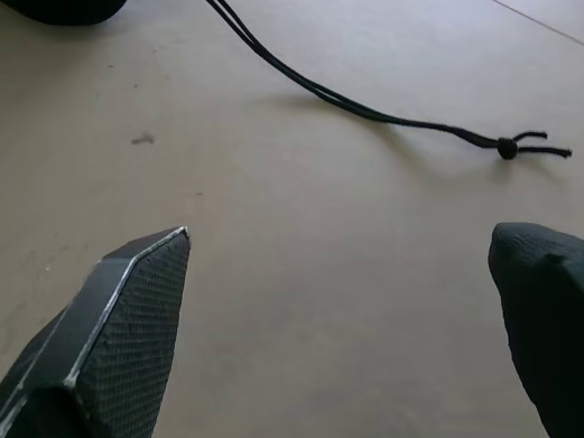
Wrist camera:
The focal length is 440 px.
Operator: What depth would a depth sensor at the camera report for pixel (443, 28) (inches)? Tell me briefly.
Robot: 9.2 in from the camera.
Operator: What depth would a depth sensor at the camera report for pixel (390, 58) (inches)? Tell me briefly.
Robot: 8.5 in from the camera.
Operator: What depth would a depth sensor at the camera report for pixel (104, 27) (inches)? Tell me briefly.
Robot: 8.8 in from the camera.
